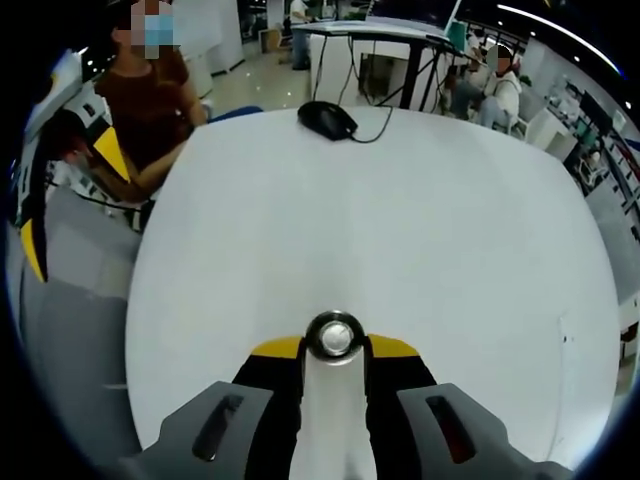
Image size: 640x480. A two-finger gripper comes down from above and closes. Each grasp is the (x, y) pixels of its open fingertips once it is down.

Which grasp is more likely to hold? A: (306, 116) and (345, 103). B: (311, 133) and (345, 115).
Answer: B

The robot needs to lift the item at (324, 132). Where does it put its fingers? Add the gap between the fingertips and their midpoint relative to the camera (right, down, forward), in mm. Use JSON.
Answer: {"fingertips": [[303, 127], [358, 123]], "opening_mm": 88, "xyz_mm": [5, -186, 295]}

